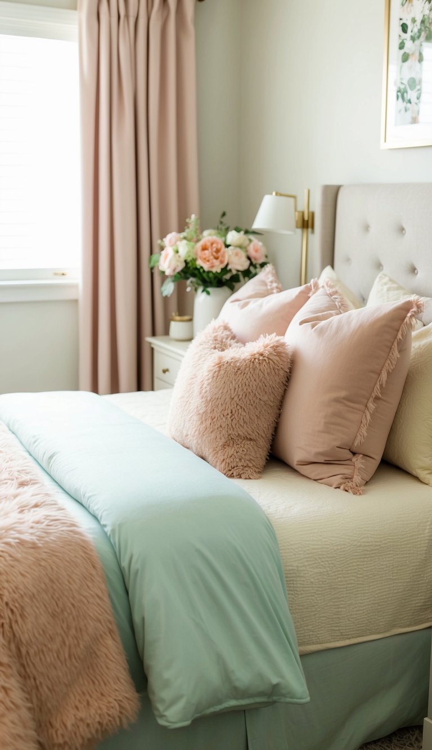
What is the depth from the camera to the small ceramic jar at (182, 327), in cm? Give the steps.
Edge pixels: (180, 315), (180, 341)
Actual span across the line of sight ≈ 11.9 cm
Span in pixels = 341 - 315 = 26 px
Focal length ≈ 740 px
Distance from the camera = focal length * actual span / span in pixels = 740 * 11.9 / 26 = 338.7 cm
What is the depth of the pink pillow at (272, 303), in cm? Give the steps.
Edge pixels: (217, 320), (316, 282)
Actual span across the line of sight ≈ 31.9 cm
Span in pixels = sqrt((316 - 217)^2 + (320 - 282)^2) = 106 px
Distance from the camera = focal length * actual span / span in pixels = 740 * 31.9 / 106 = 222.7 cm
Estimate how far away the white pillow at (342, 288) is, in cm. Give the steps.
Edge pixels: (323, 269), (357, 309)
Actual span across the line of sight ≈ 17.3 cm
Span in pixels = sqrt((357 - 323)^2 + (309 - 269)^2) = 52 px
Distance from the camera = focal length * actual span / span in pixels = 740 * 17.3 / 52 = 246.2 cm
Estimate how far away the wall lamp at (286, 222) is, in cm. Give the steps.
Edge pixels: (273, 191), (303, 284)
Actual span across the line of sight ≈ 39.3 cm
Span in pixels = sqrt((303 - 273)^2 + (284 - 191)^2) = 98 px
Distance from the camera = focal length * actual span / span in pixels = 740 * 39.3 / 98 = 296.8 cm
